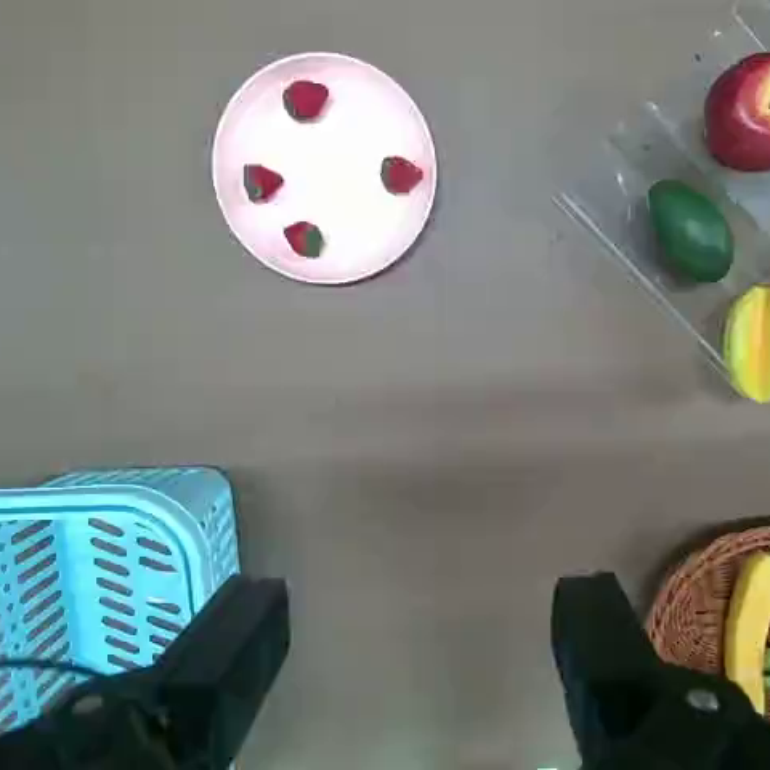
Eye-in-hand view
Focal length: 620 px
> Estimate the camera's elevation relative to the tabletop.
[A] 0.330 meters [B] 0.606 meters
B
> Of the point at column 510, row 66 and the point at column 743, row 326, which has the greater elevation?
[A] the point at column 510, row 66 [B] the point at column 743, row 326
B
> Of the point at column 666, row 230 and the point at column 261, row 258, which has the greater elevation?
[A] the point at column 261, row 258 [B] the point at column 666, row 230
B
